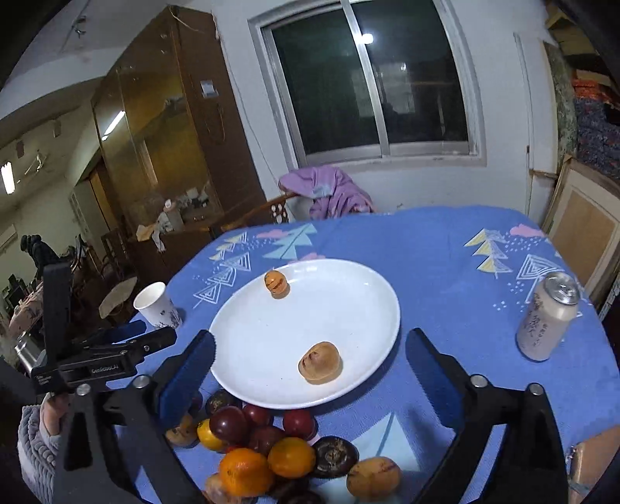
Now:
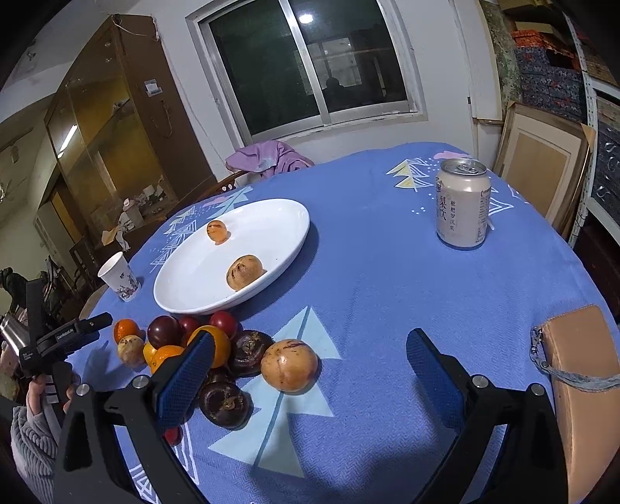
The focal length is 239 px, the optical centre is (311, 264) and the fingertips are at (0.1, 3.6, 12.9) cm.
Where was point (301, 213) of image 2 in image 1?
[391, 300]
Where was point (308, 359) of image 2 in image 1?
[396, 480]
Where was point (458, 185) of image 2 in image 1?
[555, 312]
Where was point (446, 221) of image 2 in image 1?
[532, 337]
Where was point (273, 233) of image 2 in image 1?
[351, 310]
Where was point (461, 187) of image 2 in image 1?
[557, 314]
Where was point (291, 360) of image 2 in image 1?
[382, 483]
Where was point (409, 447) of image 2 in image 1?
out of view
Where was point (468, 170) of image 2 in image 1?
[565, 293]
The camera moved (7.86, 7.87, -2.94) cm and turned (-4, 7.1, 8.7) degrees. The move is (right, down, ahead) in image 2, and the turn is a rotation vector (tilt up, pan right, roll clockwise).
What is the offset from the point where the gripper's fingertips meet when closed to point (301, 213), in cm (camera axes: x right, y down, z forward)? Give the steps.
In image 1: (391, 300)
Lens distortion: small
With the camera's turn undone = (391, 300) rotated by (4, -7.1, -8.7) degrees = (362, 272)
Shift in x = 362 - 301 = 61 px
Pixels from centre = 362 - 311 = 51 px
Depth = (focal length × move right - pixels from centre × move ahead) / shift = (239 × 7.86 - 51 × (-2.94)) / 61 = (1878.54 - (-149.94)) / 61 = 2028.48 / 61 = 33.3 cm
Right of the camera = (x - centre x) × depth / focal length = (301 - 311) × 33.3 / 239 = -1.4 cm
Down from the camera = (y - centre y) × depth / focal length = (213 - 264) × 33.3 / 239 = -7.1 cm
Offset = (right, down, depth) - fingertips = (-1.4, -7.1, 33.3) - (0.1, 3.6, 12.9) = (-1.5, -10.7, 20.4) cm
Between the fingers? no
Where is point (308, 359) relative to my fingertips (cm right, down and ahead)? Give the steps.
In image 1: (396, 480)
Lens distortion: too large to triangulate
Depth by eye ≈ 16.9 cm
Right of the camera ≈ -0.3 cm
Down from the camera ≈ 7.2 cm
Offset = (right, down, depth) - fingertips = (-0.3, 7.2, 16.9) - (0.1, 3.6, 12.9) = (-0.4, 3.6, 4.0) cm
Between the fingers? no
